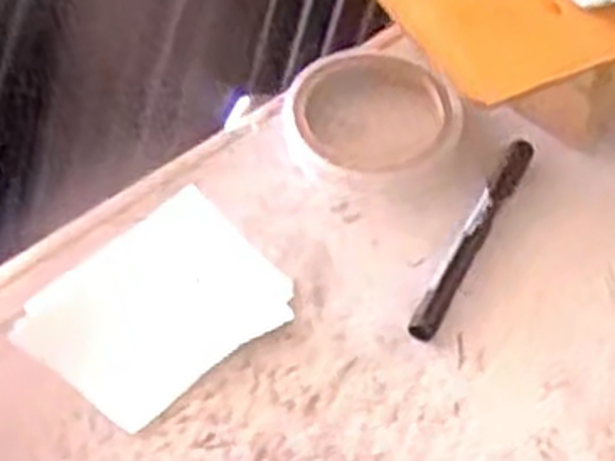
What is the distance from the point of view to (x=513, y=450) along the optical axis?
0.548 meters

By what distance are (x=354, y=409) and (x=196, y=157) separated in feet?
0.569

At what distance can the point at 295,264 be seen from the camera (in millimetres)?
612

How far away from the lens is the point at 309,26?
972 millimetres

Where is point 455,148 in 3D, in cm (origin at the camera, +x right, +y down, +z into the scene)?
(8.2, -4.5, 64.7)

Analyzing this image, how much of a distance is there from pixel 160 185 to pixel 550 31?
219mm

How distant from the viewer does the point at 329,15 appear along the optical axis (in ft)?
3.145

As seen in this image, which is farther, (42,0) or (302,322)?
(42,0)

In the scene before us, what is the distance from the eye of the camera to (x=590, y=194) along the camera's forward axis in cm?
63.5

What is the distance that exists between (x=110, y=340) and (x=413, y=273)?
15.2 centimetres

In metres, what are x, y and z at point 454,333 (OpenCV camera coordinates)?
(0.073, 0.052, 0.586)

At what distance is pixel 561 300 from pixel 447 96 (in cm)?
13.7

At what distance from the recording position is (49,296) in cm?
59.2

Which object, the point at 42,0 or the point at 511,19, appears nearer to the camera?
the point at 511,19

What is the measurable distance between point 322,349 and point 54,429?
0.128 meters

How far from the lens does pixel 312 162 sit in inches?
25.42

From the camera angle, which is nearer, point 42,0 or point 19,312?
point 19,312

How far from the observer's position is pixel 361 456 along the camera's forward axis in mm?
548

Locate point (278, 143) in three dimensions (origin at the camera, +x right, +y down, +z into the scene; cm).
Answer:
(-1.5, -4.7, 65.1)

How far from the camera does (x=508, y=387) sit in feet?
1.870

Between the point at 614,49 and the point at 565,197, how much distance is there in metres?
0.097
